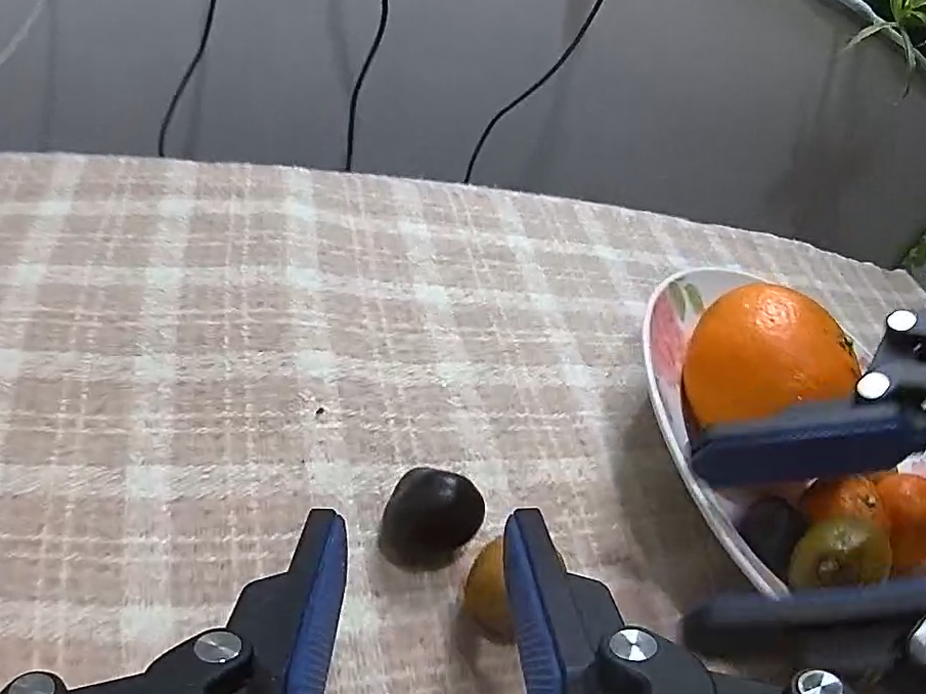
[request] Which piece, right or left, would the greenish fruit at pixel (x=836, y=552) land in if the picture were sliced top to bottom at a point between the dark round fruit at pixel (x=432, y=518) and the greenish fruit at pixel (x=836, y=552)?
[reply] right
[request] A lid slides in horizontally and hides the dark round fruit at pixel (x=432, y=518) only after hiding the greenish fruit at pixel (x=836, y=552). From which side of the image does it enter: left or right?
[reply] right
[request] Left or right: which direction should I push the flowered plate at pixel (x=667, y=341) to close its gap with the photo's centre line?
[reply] left
